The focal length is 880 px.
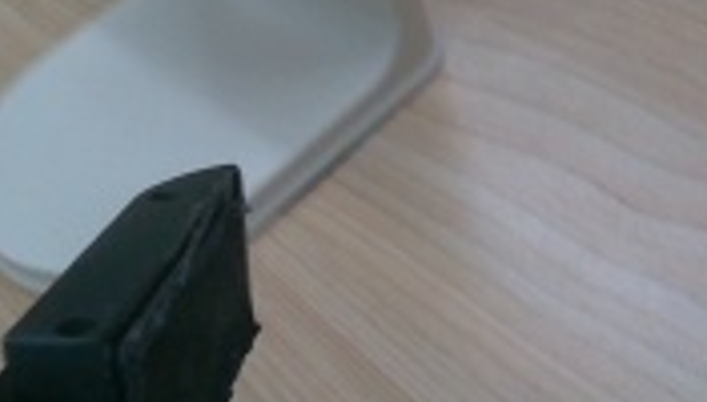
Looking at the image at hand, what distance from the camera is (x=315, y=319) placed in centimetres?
21.5

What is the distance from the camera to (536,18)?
254 mm

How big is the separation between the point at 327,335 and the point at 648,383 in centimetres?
7.5

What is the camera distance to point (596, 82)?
0.23 meters

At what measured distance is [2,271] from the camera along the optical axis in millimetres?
250

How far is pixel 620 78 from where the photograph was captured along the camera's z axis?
23.2cm

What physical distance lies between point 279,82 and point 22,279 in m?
0.08

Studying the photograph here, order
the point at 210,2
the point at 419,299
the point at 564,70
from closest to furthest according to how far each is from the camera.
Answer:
the point at 419,299, the point at 564,70, the point at 210,2

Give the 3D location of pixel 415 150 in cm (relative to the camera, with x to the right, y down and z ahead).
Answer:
(1.7, -1.4, 23.7)

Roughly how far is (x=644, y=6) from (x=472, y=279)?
10.1 cm

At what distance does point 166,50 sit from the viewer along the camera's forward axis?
0.886 ft

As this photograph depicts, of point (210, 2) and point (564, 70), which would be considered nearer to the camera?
point (564, 70)

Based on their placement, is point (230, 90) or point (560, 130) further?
point (230, 90)

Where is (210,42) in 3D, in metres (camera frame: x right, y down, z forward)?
(-0.042, -0.048, 0.266)

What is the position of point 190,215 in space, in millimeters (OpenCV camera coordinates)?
(-16, 1, 90)

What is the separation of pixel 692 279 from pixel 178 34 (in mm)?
167

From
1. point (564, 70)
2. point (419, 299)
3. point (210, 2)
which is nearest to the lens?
point (419, 299)

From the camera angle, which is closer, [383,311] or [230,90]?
[383,311]

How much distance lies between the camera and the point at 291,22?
257 millimetres

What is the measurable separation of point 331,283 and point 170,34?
10.3 centimetres

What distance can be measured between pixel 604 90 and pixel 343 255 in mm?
83

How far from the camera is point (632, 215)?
0.679ft

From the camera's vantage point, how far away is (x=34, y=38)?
1.018 ft
